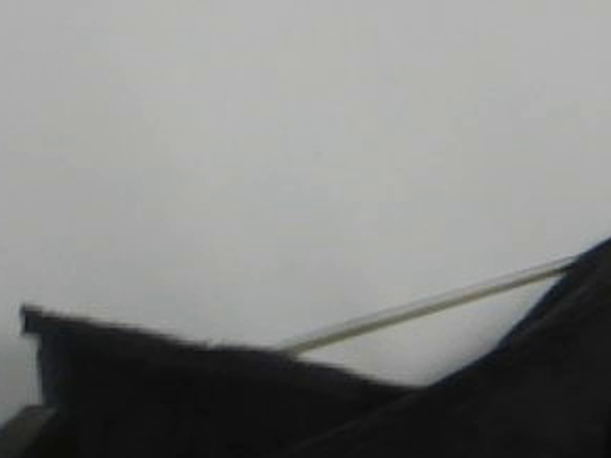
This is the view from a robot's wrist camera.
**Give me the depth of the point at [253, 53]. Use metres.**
0.29 m

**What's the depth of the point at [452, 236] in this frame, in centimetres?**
27 cm

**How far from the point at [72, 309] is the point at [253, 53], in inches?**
4 in

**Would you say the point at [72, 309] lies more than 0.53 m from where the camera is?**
nope

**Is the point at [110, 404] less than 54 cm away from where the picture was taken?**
yep

